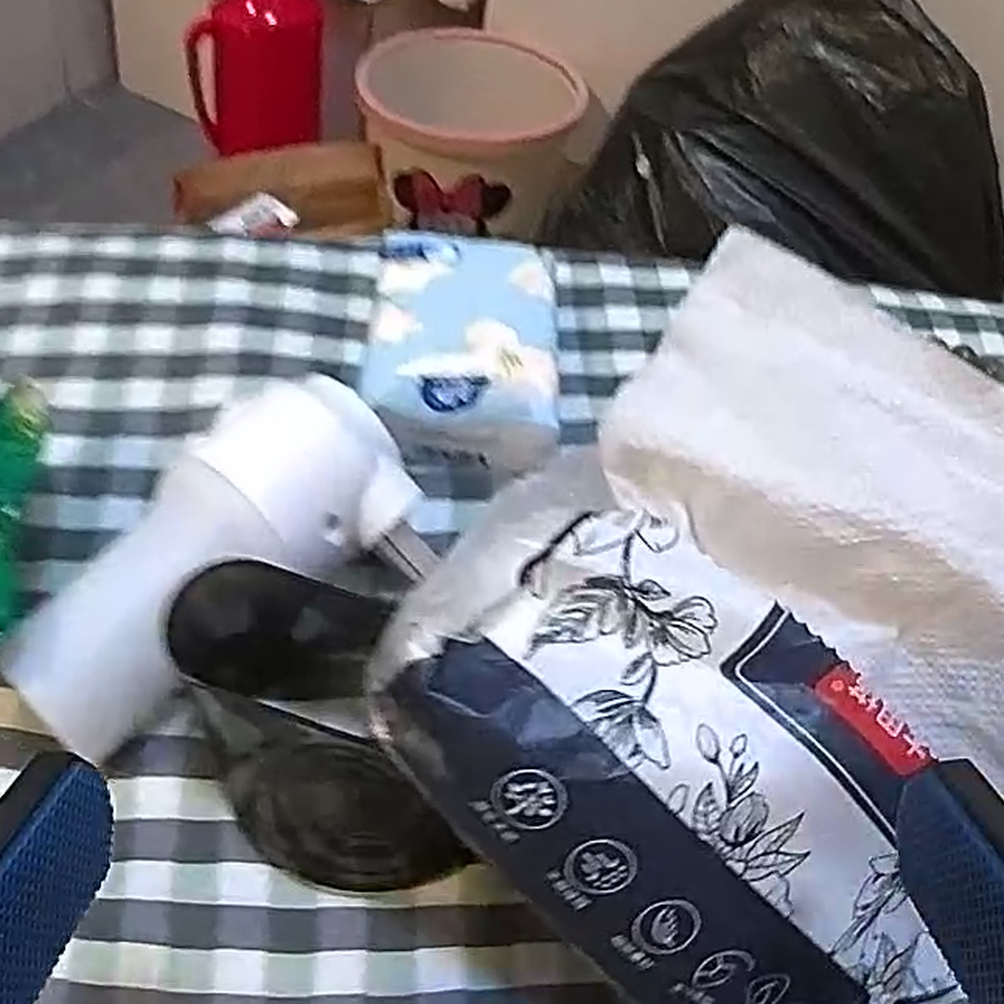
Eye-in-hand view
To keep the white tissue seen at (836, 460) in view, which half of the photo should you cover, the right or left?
left

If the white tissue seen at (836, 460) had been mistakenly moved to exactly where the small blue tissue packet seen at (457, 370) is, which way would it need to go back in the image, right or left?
right

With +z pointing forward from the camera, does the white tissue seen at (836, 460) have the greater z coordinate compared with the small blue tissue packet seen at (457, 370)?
no

